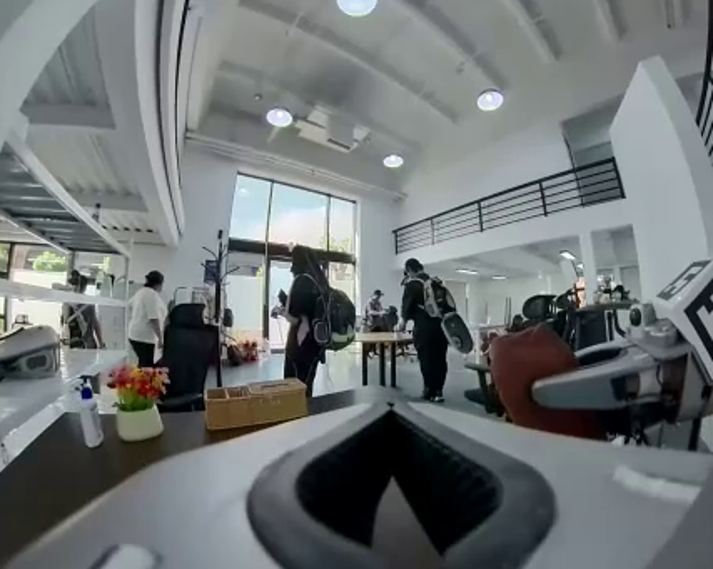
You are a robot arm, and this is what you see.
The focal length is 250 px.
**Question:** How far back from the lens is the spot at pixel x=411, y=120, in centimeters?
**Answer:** 518.3 cm, roughly.

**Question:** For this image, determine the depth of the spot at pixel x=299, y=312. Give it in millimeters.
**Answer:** Roughly 1727 mm.

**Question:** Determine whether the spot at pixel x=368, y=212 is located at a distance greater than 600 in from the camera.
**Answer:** no

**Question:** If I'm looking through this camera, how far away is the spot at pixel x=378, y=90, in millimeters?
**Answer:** Roughly 4402 mm from the viewpoint.

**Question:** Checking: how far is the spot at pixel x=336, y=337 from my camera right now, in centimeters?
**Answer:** Roughly 169.4 cm from the viewpoint.

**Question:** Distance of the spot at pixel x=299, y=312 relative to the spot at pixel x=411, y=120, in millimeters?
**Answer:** The distance is about 5583 mm.

